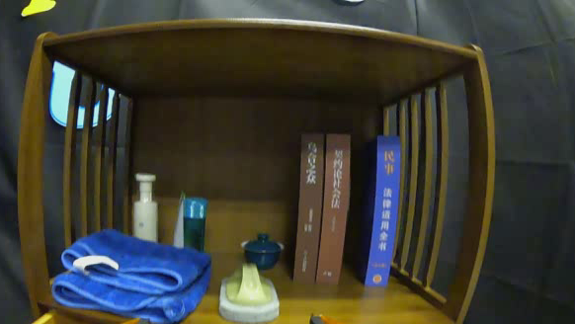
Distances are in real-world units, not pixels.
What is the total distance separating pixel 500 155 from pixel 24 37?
1.735 meters

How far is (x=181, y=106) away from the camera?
64.8cm

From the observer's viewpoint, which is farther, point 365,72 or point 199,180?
point 199,180

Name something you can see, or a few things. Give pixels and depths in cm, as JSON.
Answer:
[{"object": "white pump bottle", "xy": [146, 208], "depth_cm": 50.1}, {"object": "white dish", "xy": [249, 314], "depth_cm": 32.6}, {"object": "teal box", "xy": [194, 222], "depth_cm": 50.6}, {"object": "folded blue towel", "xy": [132, 275], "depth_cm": 32.7}, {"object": "small blue lidded pot", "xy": [264, 250], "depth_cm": 52.5}, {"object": "countertop", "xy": [366, 310], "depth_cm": 37.9}]

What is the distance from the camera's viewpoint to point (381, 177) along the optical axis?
483mm

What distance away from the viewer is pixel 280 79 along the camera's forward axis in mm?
521

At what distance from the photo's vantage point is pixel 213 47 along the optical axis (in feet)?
1.217

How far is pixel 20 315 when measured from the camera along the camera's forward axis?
2.644ft

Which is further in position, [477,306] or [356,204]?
[477,306]

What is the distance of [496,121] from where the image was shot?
2.756 ft

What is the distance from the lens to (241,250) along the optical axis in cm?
63.8

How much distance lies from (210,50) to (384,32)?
21.1 centimetres

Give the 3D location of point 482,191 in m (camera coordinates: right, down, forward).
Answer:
(0.227, 0.030, 0.324)

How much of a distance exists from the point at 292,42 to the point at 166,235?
1.649 feet

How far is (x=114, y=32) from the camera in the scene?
298 mm

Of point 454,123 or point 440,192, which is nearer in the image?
point 440,192

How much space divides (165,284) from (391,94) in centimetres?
50.9

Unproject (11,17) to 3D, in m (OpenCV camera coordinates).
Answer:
(-1.113, -0.779, 0.861)
